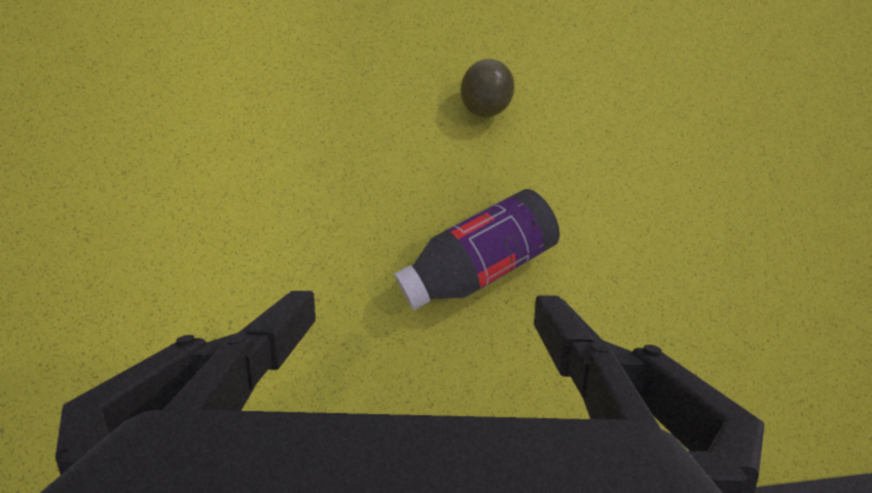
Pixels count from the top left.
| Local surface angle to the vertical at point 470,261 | 76° |
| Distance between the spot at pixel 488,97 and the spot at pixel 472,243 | 5.2 inches |
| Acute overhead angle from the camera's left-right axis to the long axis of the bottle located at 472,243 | 30° |
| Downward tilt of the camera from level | 74° |
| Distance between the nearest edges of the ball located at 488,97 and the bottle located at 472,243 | 3.0 inches |
